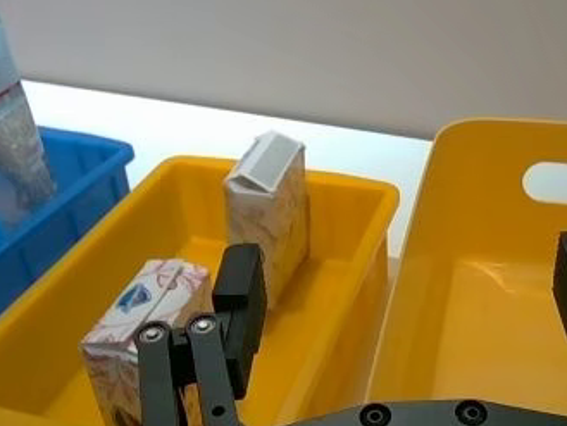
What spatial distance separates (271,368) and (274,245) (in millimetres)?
76

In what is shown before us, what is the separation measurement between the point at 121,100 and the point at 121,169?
274mm

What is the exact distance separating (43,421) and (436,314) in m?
0.24

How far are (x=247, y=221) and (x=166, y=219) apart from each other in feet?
0.37

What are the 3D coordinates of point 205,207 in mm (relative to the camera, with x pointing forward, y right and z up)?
(531, -57, 4)

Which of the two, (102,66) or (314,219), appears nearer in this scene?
(314,219)

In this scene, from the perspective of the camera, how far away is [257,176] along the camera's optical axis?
41.5 centimetres

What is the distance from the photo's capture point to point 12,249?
45.2 cm

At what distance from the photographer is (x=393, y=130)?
0.68 m

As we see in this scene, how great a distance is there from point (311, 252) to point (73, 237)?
0.17 m

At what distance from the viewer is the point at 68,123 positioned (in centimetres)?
75.5

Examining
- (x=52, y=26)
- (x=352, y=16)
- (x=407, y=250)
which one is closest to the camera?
(x=407, y=250)

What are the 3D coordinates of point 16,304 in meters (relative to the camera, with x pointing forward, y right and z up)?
(0.397, -0.145, -0.050)

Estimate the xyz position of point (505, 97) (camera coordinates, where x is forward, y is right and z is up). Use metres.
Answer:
(0.609, 0.207, 0.108)

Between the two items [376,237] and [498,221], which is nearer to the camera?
[376,237]

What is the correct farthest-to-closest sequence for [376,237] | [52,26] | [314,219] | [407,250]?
[52,26], [314,219], [376,237], [407,250]

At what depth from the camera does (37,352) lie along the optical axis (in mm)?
406

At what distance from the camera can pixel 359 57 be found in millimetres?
654

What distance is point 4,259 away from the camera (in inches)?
17.85

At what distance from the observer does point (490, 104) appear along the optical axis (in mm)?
620

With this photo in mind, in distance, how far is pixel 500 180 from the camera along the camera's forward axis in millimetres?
451

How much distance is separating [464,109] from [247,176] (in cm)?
30.6

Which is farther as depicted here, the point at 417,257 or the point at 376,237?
the point at 376,237
